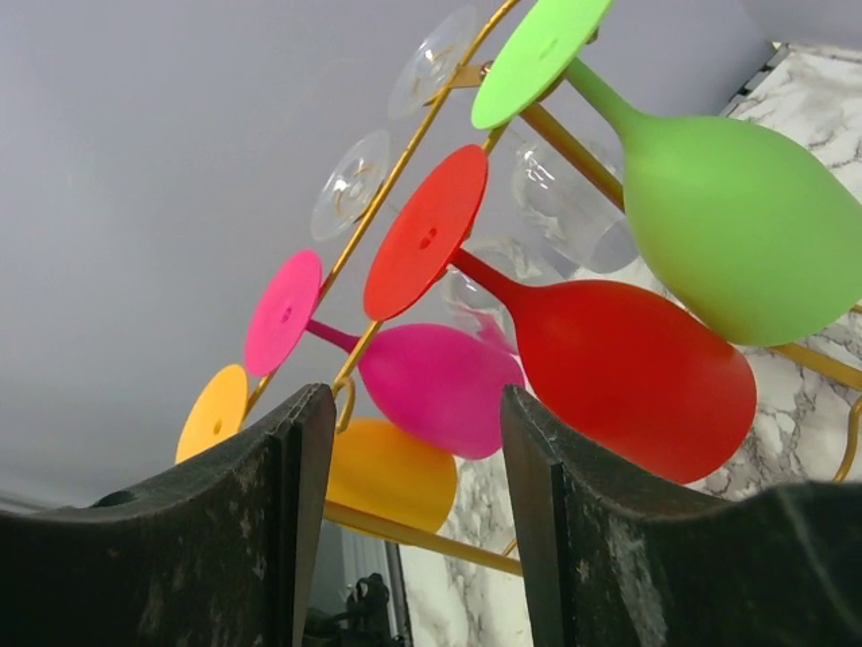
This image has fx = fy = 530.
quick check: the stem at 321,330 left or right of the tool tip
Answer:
left
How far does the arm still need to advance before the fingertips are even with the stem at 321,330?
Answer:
11.2 cm
